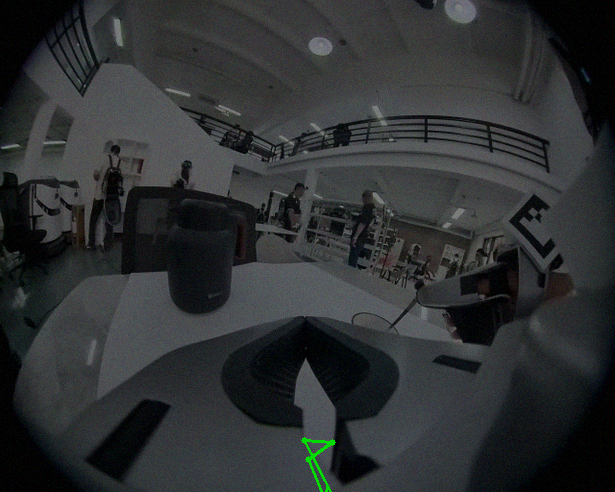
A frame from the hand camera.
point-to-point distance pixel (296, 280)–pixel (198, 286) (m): 0.34
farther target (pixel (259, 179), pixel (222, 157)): pixel (259, 179)
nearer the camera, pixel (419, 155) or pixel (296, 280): pixel (296, 280)
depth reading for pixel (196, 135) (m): 2.12
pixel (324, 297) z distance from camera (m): 0.43
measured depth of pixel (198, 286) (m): 0.22
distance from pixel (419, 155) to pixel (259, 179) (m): 5.76
